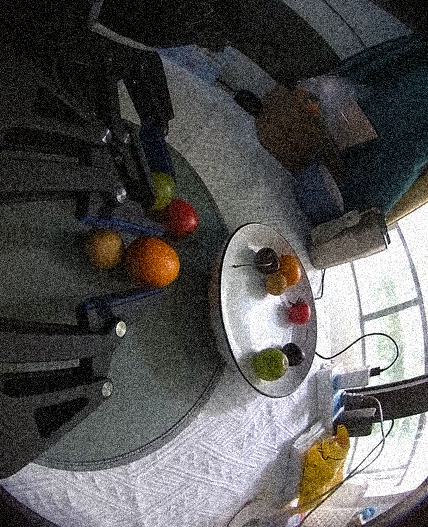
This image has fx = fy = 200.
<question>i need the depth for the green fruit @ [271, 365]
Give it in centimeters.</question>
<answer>About 15.0 centimeters</answer>
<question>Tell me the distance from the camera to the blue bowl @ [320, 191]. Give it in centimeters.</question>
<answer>About 34.0 centimeters</answer>
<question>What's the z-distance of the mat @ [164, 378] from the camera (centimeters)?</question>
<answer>About 11.9 centimeters</answer>
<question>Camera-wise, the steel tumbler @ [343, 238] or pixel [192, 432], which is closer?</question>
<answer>Pixel [192, 432]</answer>
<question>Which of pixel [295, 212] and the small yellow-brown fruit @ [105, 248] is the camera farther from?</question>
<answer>Pixel [295, 212]</answer>
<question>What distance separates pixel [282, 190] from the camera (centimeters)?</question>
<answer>About 37.1 centimeters</answer>
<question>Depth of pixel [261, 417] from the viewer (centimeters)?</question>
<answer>About 15.8 centimeters</answer>
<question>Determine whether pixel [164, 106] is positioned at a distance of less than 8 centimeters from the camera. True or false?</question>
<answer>False</answer>
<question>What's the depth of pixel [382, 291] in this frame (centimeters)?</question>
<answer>About 129.5 centimeters</answer>
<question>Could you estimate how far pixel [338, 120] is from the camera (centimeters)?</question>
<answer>About 35.8 centimeters</answer>
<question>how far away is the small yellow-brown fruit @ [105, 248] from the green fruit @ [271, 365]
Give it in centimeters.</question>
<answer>About 15.3 centimeters</answer>
